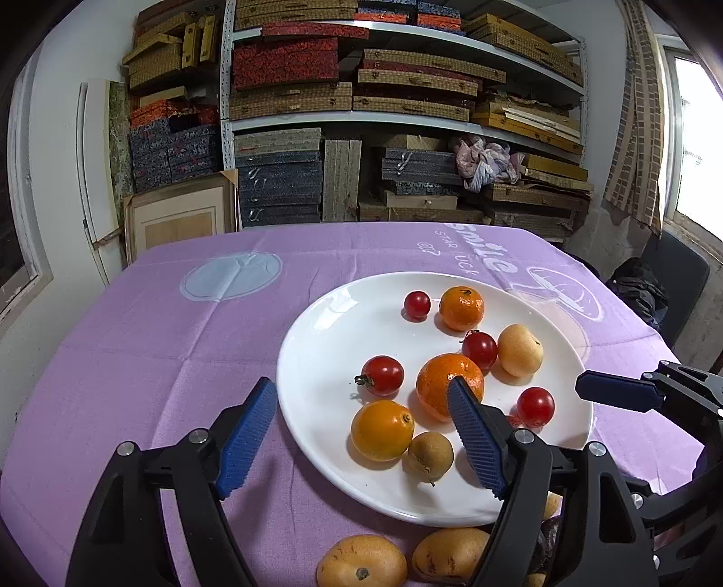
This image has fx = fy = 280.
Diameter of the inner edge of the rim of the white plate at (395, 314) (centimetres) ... 24.9 cm
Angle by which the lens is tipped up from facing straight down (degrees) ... 58°
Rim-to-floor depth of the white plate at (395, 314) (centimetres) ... 3.2 cm
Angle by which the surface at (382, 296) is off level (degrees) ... 44°
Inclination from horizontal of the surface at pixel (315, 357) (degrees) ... 42°
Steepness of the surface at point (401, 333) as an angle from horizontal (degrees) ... 3°
